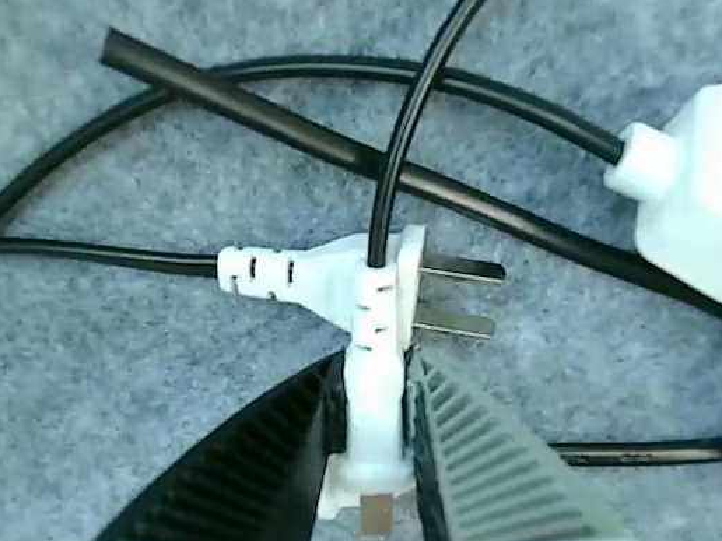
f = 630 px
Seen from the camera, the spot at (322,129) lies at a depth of 108 mm.
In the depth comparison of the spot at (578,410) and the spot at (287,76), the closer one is the spot at (287,76).
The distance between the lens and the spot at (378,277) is 109 mm.
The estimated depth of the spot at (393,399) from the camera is 117 mm.
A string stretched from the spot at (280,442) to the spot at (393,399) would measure 24 mm.
